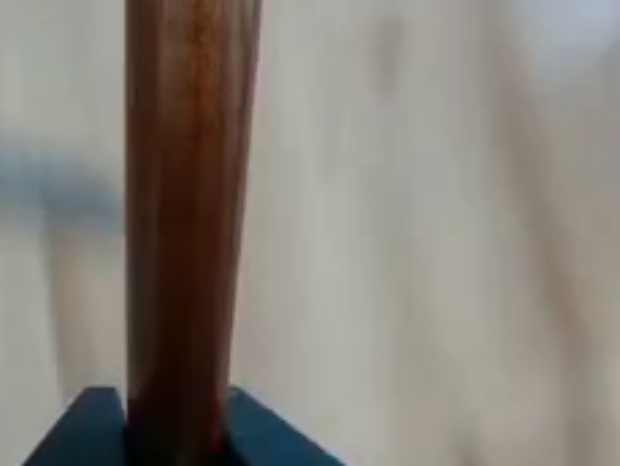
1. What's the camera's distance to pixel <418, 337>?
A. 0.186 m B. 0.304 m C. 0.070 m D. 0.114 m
B
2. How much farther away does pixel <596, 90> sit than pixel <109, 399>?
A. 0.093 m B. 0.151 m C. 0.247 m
C
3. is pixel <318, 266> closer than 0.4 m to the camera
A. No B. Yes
B
